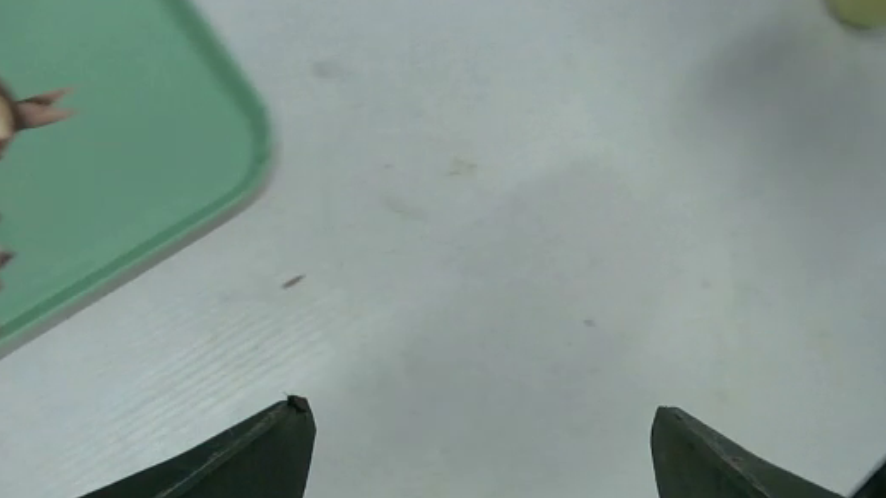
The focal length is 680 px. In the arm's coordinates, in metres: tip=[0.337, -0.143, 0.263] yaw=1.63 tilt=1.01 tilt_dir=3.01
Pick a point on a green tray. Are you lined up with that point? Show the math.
Green tray: pixel (96, 192)
Where the gripper would land if lowered straight down: (369, 410)
Offset right in the picture ≈ -0.147 m
Offset up in the picture ≈ 0.113 m
Picture right, in the arm's axes = (cos(yaw), sin(yaw)) = (cos(1.63), sin(1.63)) = (-0.059, 0.998)
Picture up, in the arm's axes = (-sin(yaw), cos(yaw)) = (-0.998, -0.059)
Move = offset right * picture right + offset up * picture up = -0.147 * (-0.059, 0.998) + 0.113 * (-0.998, -0.059) = (-0.104, -0.153) m
Goal = tip + move = (0.337, -0.143) + (-0.104, -0.153) = (0.233, -0.296) m
Distance to move = sqrt((-0.104)^2 + (-0.153)^2) = 0.185 m
Lined up (within 0.02 m)? 0.185 >= 0.02, so no
